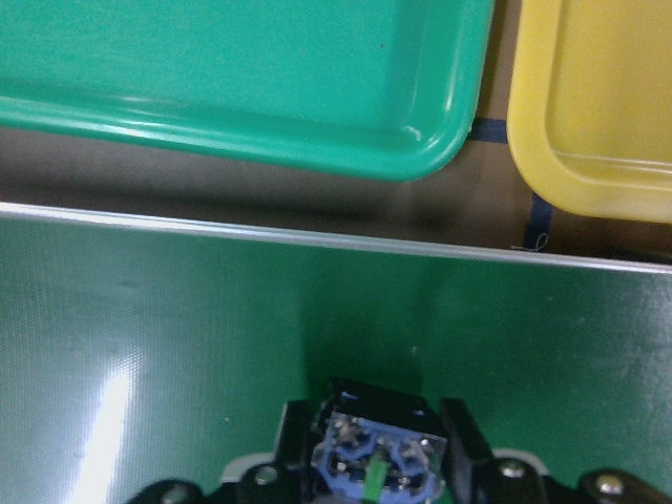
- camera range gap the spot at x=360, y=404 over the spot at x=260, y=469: 2.6 cm.
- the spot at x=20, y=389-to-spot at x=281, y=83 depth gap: 5.2 cm.
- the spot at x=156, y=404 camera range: 15.7 cm.
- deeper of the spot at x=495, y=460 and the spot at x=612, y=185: The spot at x=612, y=185.
